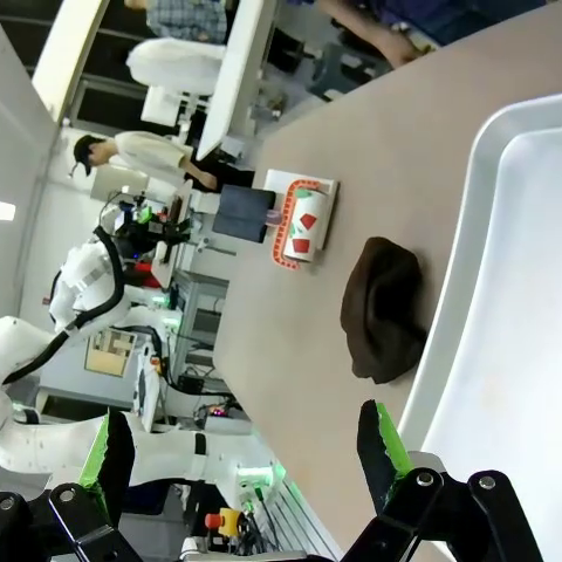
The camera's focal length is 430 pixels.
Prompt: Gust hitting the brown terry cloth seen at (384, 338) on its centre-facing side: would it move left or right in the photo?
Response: Right

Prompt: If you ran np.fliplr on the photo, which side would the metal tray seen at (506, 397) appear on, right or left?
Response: Left

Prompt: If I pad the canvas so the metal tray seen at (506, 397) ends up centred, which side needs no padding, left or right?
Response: Left

